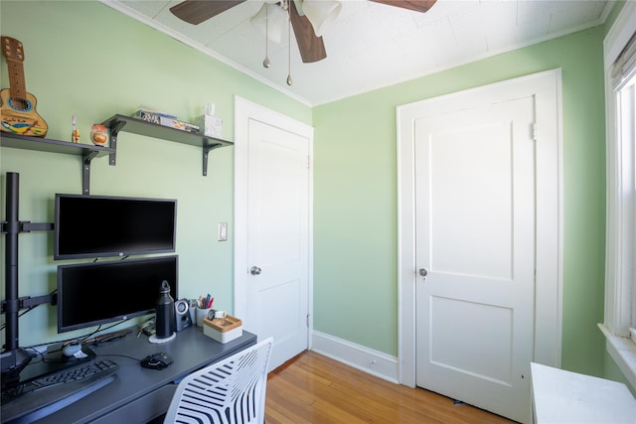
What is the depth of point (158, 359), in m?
1.170
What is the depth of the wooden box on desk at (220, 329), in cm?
144.2
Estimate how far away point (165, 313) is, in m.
1.391
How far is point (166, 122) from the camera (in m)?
1.457
